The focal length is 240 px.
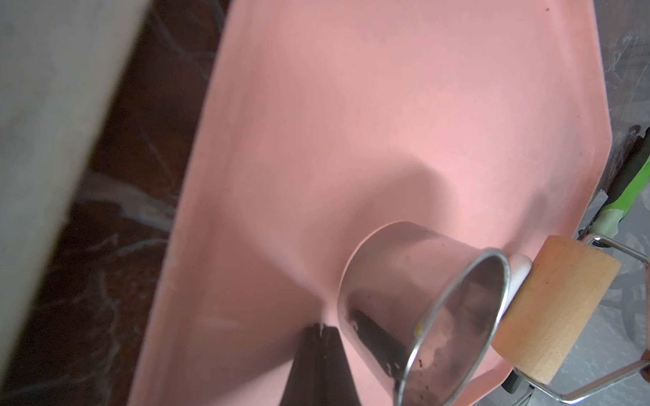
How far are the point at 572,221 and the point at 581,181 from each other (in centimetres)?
4.2

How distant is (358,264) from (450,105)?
0.07 m

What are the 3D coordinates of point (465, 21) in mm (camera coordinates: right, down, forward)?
(54, -65, 93)

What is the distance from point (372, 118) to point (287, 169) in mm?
33

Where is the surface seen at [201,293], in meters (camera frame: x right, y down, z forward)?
(-0.035, 0.024, 0.068)

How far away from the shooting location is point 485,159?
13.1 cm

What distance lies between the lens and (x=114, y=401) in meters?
0.07

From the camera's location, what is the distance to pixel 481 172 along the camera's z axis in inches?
5.20

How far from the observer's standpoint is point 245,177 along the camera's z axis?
6.5cm

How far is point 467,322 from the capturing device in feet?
0.37

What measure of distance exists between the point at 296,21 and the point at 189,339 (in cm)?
8.7

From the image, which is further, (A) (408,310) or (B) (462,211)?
(B) (462,211)

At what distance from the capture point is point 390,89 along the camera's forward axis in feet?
0.27

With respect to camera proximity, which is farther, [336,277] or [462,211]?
[462,211]

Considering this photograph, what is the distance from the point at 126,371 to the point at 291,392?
0.05 meters

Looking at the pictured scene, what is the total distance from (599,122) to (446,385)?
0.868 ft

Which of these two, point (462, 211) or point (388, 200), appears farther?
point (462, 211)

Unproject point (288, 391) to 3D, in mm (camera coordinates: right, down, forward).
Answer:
(-10, 48, 64)

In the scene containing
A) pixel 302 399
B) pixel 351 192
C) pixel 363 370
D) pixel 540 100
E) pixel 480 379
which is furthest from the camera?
pixel 480 379

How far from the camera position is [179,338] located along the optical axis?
6.7 centimetres

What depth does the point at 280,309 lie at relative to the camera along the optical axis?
0.279 feet

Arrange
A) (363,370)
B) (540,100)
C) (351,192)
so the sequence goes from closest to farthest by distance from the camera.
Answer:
(351,192) < (363,370) < (540,100)

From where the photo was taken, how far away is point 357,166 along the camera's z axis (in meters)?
0.08
